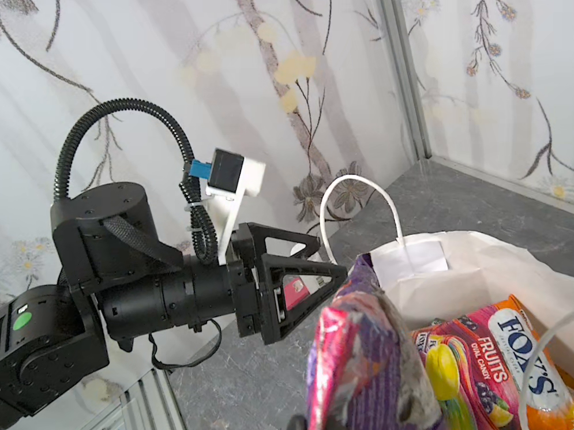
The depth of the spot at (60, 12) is 52.9 cm.
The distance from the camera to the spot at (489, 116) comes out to 72.4 cm.
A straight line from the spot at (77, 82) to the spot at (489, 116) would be 69.6 cm long.
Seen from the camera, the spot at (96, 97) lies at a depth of 58.4 cm.
